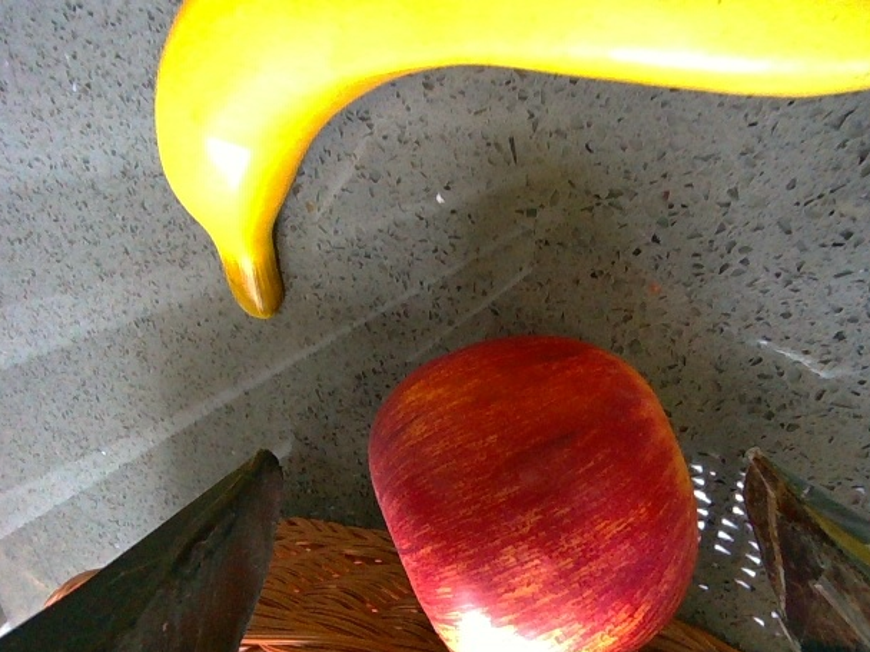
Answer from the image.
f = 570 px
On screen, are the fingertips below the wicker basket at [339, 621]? no
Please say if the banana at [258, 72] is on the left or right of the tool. left
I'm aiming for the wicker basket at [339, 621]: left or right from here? left
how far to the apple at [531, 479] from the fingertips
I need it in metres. 0.005 metres
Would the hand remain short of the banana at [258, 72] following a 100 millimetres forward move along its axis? no
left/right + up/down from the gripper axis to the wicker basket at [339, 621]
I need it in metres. 0.037 metres left; 0.058 metres down
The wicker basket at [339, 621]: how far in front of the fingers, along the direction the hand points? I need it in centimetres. 1.0 centimetres
